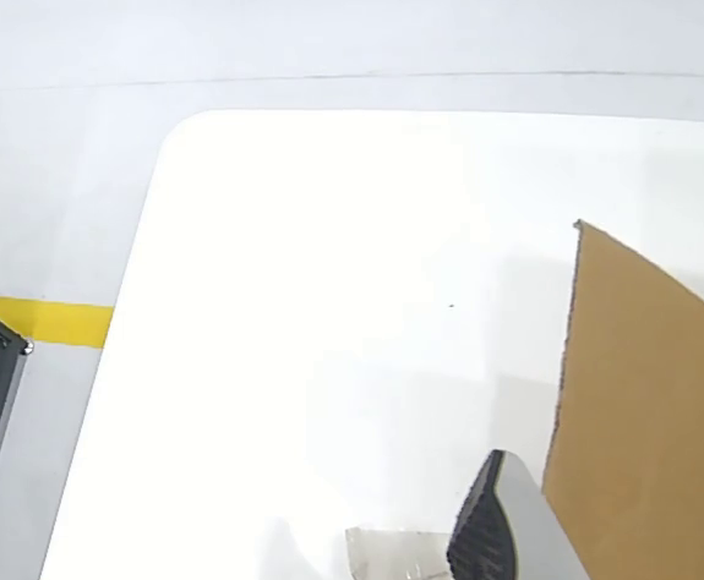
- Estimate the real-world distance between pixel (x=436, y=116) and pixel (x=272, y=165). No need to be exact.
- Roughly 15 centimetres in a straight line.
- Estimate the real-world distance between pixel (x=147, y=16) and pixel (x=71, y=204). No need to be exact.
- Roughly 57 centimetres in a straight line.
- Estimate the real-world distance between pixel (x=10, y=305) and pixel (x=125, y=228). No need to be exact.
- Roughly 32 centimetres in a straight line.
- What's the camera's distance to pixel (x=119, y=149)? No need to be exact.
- Pixel (x=119, y=149) sits about 139 centimetres away.
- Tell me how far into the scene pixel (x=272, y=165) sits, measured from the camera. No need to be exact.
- Depth: 58 centimetres.
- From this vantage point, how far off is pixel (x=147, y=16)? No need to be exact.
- Maybe 158 centimetres.
